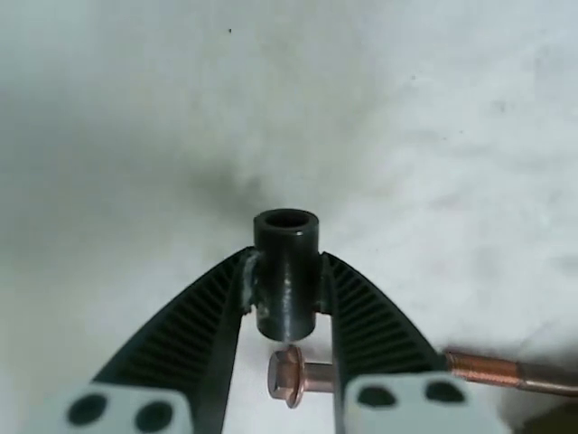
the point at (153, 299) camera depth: 15.8 cm
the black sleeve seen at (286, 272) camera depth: 12.1 cm
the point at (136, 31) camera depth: 13.5 cm
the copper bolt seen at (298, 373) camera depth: 15.1 cm
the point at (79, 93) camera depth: 13.7 cm
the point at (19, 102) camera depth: 13.6 cm
